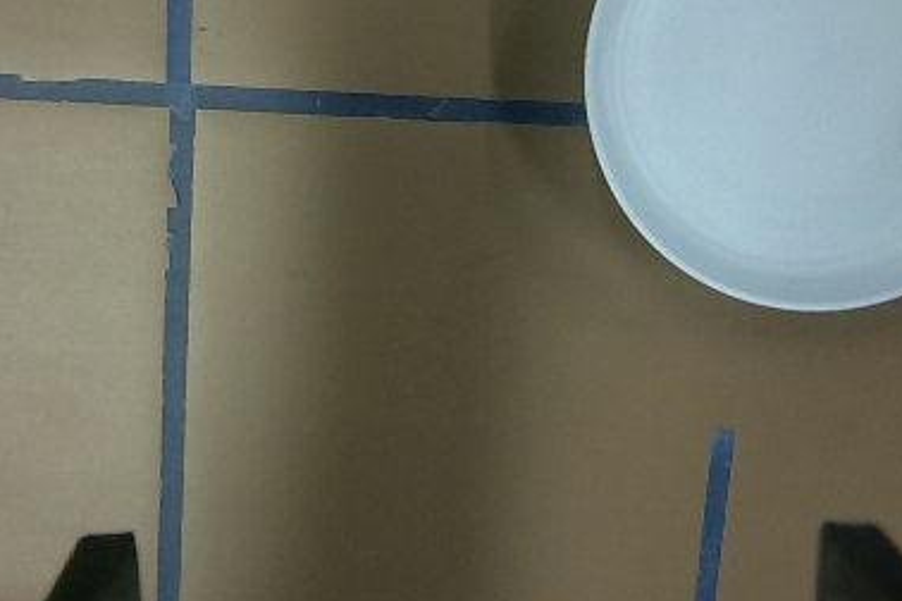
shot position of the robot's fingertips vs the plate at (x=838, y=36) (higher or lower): lower
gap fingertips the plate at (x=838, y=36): 36 centimeters
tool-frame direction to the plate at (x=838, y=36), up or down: up
